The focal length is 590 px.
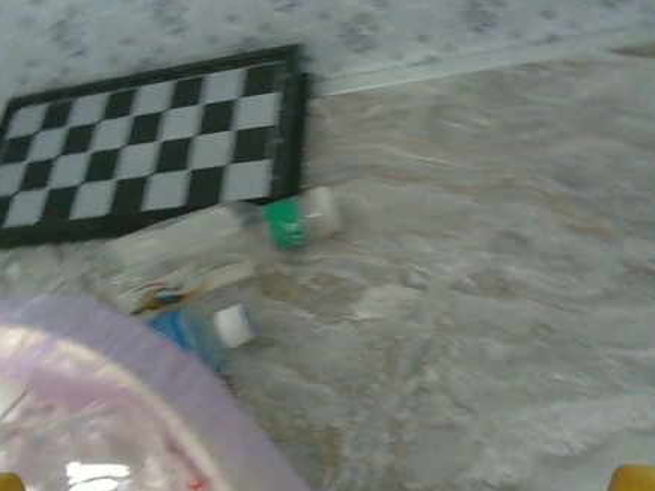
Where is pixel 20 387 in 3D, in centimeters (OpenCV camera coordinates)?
(-9.2, 4.2, 17.0)

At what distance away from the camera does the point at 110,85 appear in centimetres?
64.0

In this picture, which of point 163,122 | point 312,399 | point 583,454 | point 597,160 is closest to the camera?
point 583,454

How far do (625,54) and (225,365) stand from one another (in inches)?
17.46

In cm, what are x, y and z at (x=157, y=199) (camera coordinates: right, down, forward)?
(-15.7, -4.2, 54.1)

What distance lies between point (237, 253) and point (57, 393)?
32.5 centimetres

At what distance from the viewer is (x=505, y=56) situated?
0.575 meters

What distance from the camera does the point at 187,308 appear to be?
52.1 cm

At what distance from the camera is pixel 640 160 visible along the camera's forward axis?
479 mm

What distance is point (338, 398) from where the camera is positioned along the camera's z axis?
1.466 feet

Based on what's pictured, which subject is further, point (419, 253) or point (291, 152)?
point (291, 152)

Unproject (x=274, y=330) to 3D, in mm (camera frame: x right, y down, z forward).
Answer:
(-44, 71, 489)

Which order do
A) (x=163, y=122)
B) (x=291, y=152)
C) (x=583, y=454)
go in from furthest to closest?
(x=163, y=122) > (x=291, y=152) > (x=583, y=454)

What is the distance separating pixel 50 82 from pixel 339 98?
1.073ft

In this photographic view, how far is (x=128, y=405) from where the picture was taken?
0.153m

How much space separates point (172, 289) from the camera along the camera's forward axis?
48.5 centimetres

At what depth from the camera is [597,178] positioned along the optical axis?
481mm

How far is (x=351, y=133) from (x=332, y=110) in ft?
0.126

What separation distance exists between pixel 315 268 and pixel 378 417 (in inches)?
5.55

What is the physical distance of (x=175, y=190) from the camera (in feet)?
1.773

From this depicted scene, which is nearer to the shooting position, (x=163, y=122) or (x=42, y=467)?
(x=42, y=467)

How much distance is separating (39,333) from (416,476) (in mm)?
316

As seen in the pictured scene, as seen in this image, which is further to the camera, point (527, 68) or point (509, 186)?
point (527, 68)
